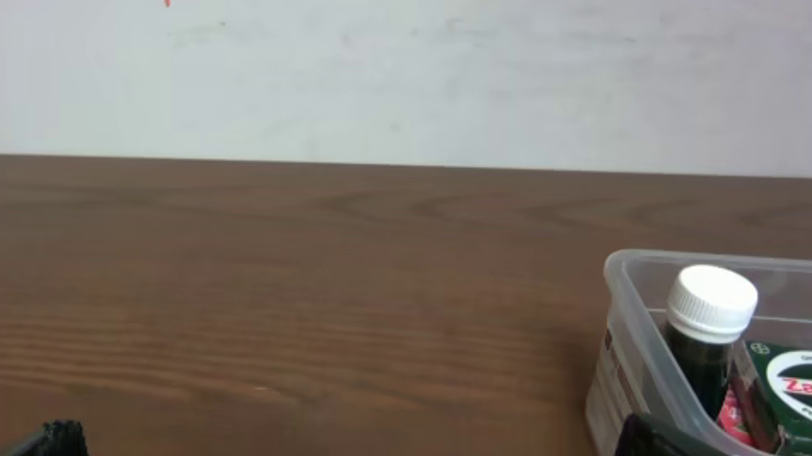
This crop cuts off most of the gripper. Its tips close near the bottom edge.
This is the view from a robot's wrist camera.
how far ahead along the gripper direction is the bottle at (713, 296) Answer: approximately 119 millimeters
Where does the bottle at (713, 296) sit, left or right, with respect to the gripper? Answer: right
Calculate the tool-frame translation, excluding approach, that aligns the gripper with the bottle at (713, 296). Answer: 150 millimeters right, then 42 millimeters down
